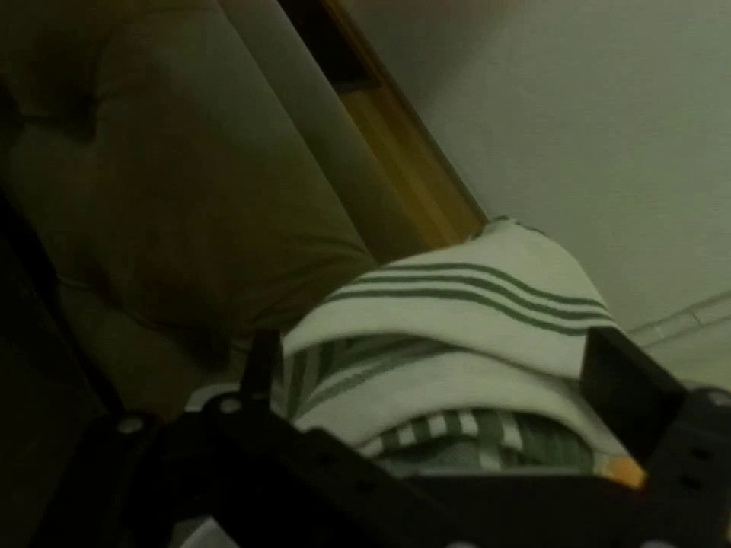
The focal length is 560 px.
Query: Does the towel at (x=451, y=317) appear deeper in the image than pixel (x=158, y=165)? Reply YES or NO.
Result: NO.
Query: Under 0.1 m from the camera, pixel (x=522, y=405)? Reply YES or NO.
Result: NO.
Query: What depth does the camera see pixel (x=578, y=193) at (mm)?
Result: Estimated at 1317 mm.
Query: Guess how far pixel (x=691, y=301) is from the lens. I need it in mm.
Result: Somewhere near 1377 mm.
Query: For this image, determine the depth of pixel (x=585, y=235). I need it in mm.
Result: About 1378 mm from the camera.
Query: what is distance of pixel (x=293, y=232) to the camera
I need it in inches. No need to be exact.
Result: About 11 in from the camera.
